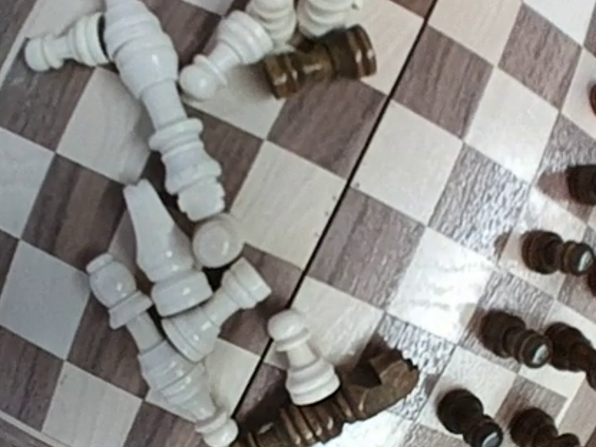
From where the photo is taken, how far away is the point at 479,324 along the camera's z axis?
156 millimetres

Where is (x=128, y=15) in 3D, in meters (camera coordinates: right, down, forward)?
(-0.048, -0.061, 0.125)

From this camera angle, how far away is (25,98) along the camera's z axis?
138 mm

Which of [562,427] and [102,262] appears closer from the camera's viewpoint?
[102,262]

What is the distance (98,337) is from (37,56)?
9.1 centimetres

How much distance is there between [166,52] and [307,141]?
0.050m

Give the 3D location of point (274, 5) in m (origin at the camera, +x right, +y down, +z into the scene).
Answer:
(-0.006, -0.058, 0.120)

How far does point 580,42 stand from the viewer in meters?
0.156

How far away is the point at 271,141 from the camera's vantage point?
146 millimetres

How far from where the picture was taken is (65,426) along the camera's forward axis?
5.62 inches

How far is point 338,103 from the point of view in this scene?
0.482 ft

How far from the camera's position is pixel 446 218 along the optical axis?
0.152m

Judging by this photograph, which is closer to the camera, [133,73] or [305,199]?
[133,73]

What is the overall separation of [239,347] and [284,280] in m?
0.026

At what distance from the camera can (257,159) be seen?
14.5cm

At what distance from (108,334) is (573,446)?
15.9cm

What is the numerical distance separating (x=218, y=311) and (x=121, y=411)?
0.053 meters

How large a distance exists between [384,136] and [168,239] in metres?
0.073

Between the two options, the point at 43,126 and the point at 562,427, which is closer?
the point at 43,126

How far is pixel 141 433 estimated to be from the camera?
145mm

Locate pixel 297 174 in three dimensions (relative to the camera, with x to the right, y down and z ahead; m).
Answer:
(0.000, -0.015, 0.147)
